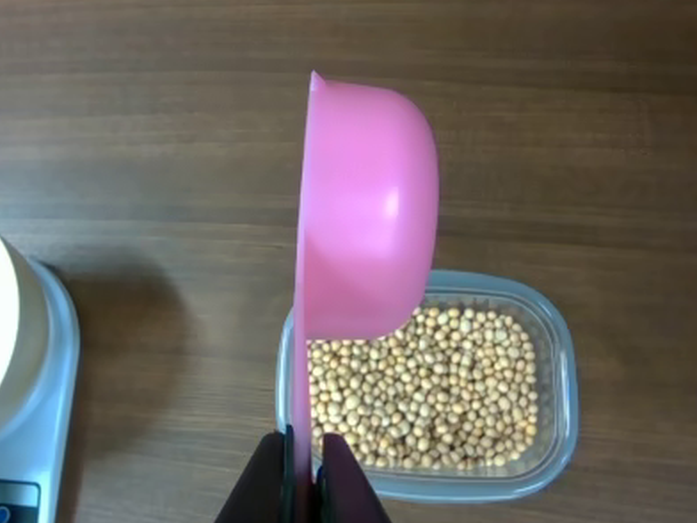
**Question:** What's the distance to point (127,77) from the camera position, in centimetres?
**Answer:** Estimated at 47.2 cm.

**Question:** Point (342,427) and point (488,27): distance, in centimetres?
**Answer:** Best guess: 32.4 cm.

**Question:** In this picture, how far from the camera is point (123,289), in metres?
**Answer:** I'd say 0.423 m.

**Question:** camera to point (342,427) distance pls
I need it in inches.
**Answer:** The camera is 12.7 in from point (342,427).

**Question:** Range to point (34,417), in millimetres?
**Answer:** Looks like 378 mm.

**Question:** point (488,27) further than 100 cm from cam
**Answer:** no

